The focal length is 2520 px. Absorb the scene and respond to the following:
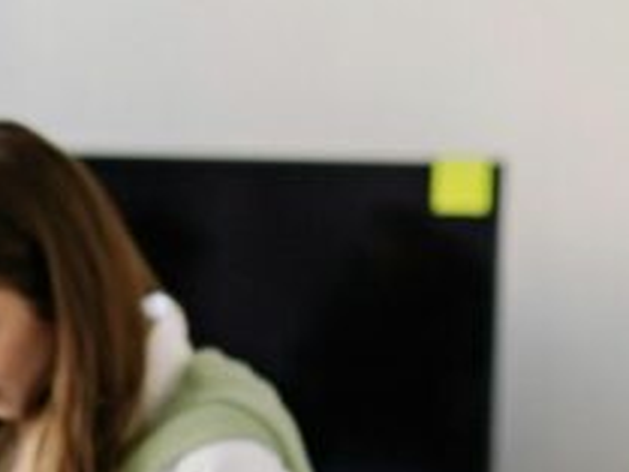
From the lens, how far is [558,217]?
13.4 ft

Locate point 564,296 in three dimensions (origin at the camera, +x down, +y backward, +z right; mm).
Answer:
(98, -4089, 398)

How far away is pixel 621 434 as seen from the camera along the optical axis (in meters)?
4.08

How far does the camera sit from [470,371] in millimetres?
3912

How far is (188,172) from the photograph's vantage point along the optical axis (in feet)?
13.0

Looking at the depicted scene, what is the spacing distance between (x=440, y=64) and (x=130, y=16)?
21.9 inches

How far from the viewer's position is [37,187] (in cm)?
227

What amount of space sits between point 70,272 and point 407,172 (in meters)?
1.68

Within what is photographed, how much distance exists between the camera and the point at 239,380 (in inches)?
91.1

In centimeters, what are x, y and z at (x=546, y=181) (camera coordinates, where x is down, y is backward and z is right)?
(-9, -408, 37)

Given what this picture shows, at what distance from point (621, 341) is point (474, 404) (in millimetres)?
301

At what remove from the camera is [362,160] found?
392 centimetres

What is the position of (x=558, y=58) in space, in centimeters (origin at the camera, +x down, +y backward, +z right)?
(-28, -407, 38)

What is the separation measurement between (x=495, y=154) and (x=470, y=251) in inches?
11.0

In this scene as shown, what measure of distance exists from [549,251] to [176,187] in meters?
0.61

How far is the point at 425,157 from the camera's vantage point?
4.03m

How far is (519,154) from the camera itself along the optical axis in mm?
4101
